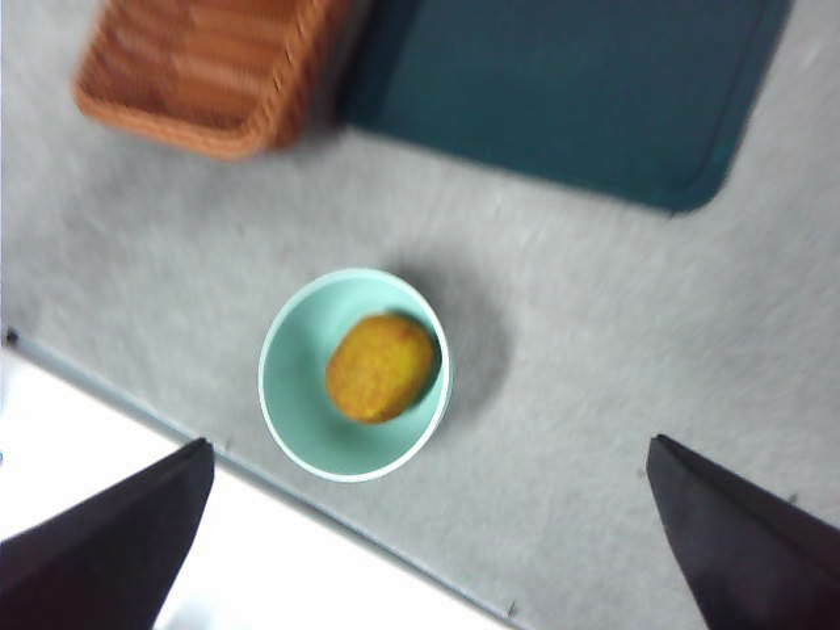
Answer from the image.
how much the gripper must go left-right, up-down and front-back for touching the brown wicker basket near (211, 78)?
1) right by 7 inches, then down by 3 inches, then forward by 16 inches 2) left by 7 inches, then up by 3 inches, then forward by 16 inches 3) left by 7 inches, then down by 3 inches, then forward by 16 inches 4) right by 7 inches, then up by 3 inches, then forward by 16 inches
Answer:
2
